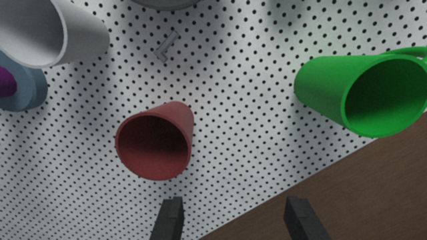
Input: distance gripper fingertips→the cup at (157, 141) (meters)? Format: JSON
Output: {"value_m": 0.155}
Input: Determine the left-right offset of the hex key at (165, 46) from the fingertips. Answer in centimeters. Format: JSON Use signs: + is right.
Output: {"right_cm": -7.6}
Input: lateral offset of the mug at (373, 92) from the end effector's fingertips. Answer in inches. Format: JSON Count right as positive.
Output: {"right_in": 6.2}
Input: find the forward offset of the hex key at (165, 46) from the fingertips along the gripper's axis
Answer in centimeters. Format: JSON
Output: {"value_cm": 15.5}
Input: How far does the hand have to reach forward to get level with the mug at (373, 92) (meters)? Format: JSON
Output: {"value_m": 0.102}
